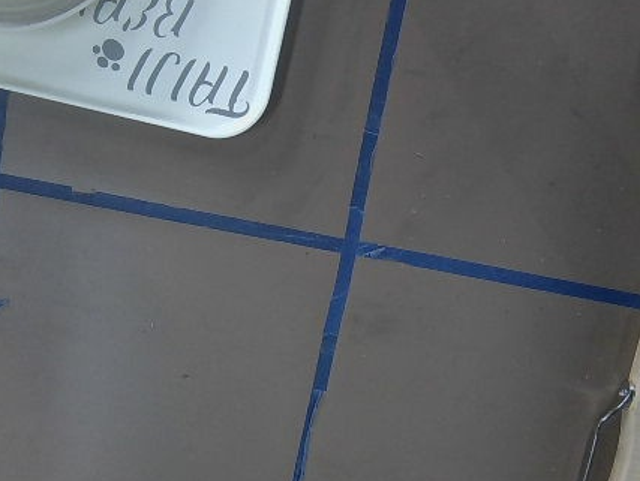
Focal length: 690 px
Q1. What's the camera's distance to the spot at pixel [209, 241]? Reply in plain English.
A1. About 18.4 inches from the camera.

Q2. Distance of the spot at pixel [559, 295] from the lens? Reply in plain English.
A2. 18.8 inches or so.

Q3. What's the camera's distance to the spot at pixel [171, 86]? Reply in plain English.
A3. 17.9 inches from the camera.

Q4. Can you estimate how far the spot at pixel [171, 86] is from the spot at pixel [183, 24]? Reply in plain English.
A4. Close to 1.6 inches.

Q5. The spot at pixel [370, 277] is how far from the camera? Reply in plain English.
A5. Around 18.6 inches.

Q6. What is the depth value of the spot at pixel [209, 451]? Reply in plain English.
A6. 18.9 inches or so.

